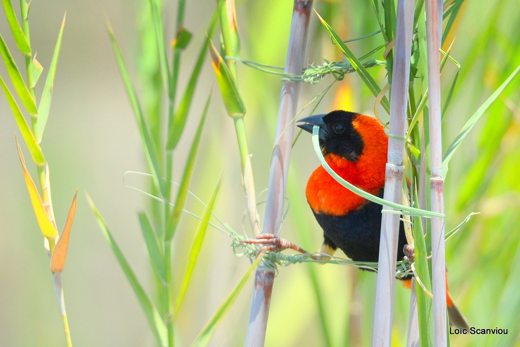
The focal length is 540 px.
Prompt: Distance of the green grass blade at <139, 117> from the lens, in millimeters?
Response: It's about 234 millimeters away.

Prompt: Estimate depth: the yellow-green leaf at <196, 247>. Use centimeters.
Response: The depth is 23.7 centimeters.

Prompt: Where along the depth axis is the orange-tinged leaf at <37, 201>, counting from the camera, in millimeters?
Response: It's roughly 232 millimeters from the lens.

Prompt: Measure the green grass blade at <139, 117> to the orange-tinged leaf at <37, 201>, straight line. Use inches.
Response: roughly 2.2 inches

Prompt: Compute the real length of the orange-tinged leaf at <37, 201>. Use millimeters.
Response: It measures roughly 47 millimeters.

